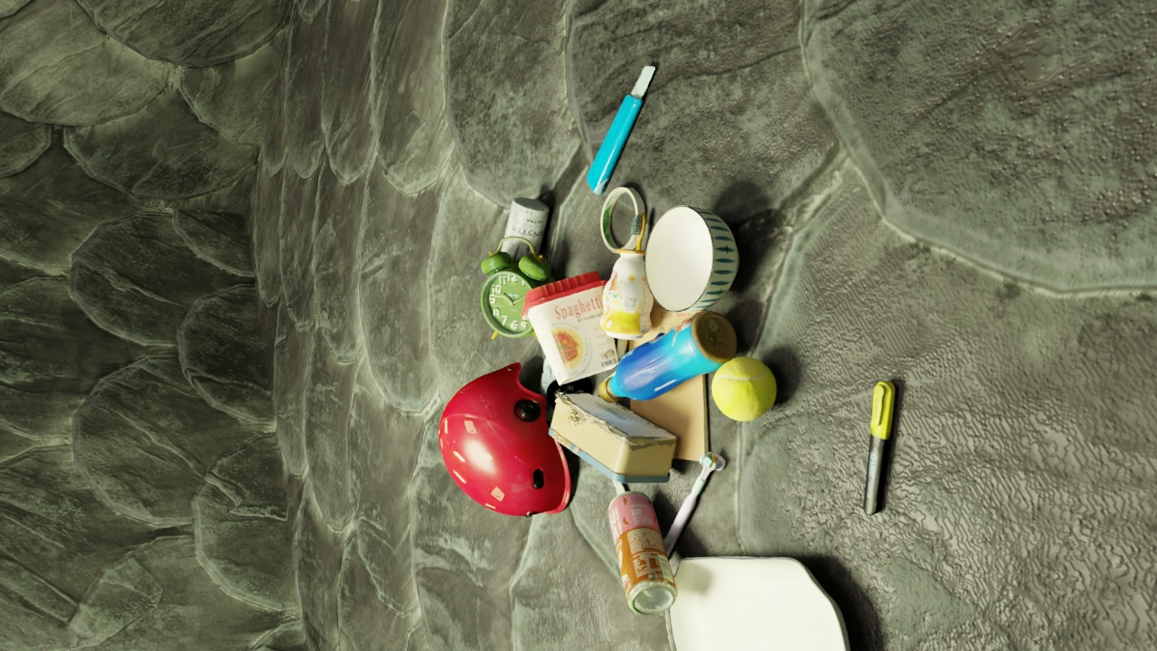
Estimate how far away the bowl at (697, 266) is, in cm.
91.4
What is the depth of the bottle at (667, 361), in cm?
96.3
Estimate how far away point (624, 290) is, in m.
0.987
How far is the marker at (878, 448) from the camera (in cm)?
74.4
